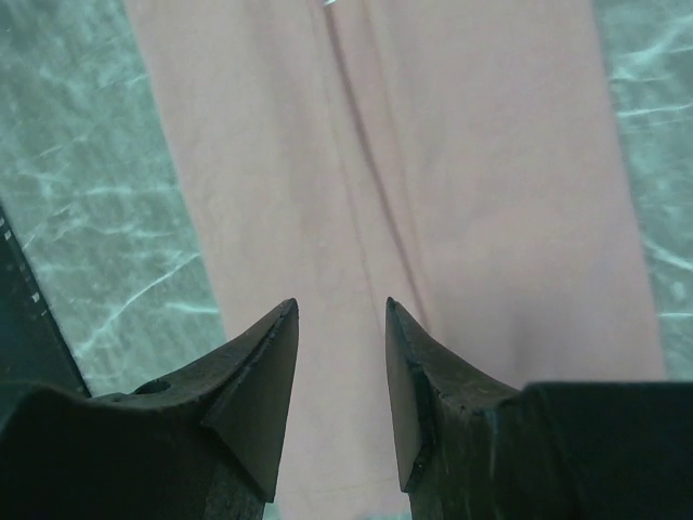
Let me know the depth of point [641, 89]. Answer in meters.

It's roughly 0.193m from the lens.

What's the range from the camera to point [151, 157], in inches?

10.9in, roughly.

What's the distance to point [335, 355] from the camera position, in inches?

Roughly 10.3in from the viewpoint.

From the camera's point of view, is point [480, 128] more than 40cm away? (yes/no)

no

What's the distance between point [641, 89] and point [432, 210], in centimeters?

Around 11.0cm, point to point.

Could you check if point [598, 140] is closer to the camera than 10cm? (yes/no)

no

